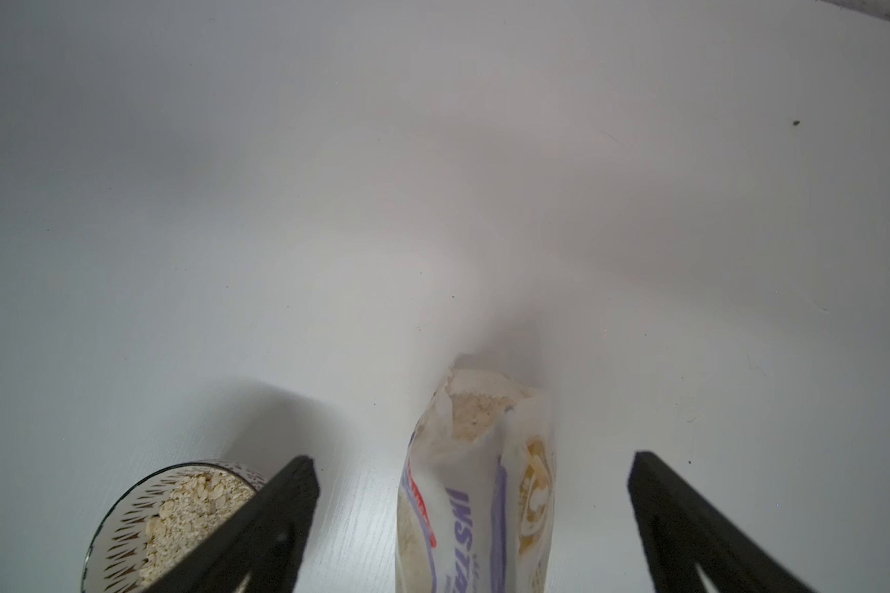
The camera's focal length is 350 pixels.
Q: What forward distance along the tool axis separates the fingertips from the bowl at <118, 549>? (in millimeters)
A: 58 millimeters
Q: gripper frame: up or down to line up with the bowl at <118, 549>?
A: down
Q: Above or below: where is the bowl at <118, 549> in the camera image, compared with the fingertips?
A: below
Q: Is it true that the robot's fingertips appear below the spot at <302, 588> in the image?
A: no
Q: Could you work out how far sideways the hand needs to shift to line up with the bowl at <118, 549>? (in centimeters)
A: left: 22.4 centimeters
